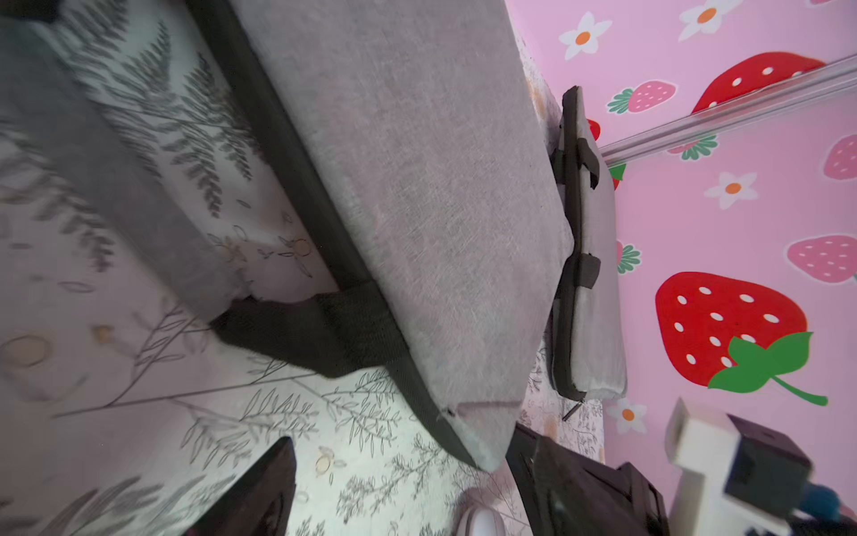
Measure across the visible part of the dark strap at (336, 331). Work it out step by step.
Real span ≈ 6.3 cm
Endpoints: (234, 345), (395, 323)
Span in pixels = √((395 − 234)² + (345 − 323)²) = 162 px
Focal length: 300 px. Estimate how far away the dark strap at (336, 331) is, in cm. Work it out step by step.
Distance from the camera = focal length × real span / span in pixels = 300 × 6.3 / 162 = 11.7 cm
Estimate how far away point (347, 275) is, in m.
0.126
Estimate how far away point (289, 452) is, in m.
0.088
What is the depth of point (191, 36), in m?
0.116
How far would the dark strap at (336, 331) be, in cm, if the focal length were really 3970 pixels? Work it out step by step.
Distance from the camera = focal length × real span / span in pixels = 3970 × 6.3 / 162 = 154.4 cm
